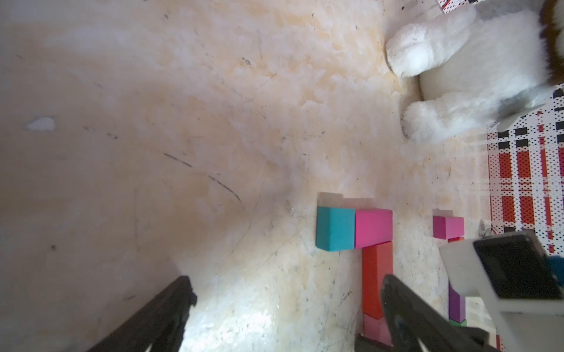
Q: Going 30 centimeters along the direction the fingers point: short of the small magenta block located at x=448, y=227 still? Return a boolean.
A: false
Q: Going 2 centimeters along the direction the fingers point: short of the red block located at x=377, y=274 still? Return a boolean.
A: true
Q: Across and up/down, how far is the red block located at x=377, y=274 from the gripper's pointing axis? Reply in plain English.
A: To line the gripper up with the red block located at x=377, y=274 in its own frame, it should move 8.3 centimeters right and 6.7 centimeters down.
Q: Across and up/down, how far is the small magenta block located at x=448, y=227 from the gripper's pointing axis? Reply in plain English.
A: It's 23.8 centimeters right and 10.5 centimeters down in the gripper's frame.
